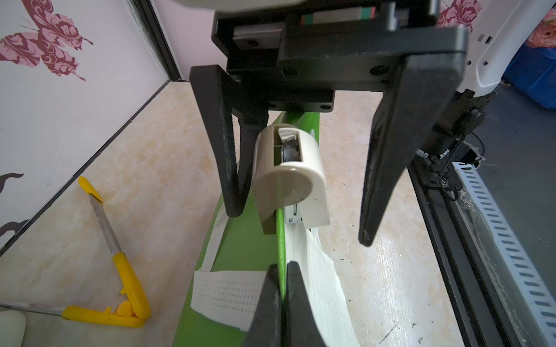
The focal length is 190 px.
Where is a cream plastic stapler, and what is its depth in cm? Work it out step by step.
Position in the image: (289, 180)
Opposite edges: (252, 181), (324, 171)
Span in pixels = √((324 - 252)² + (181 - 171)²) = 73 px
Physical span ≈ 3.3 cm
Depth = focal length · physical span / span in pixels = 190 · 3.3 / 73 = 8.6 cm
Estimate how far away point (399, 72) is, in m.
0.078
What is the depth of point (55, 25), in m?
0.421
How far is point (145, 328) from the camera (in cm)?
26.1
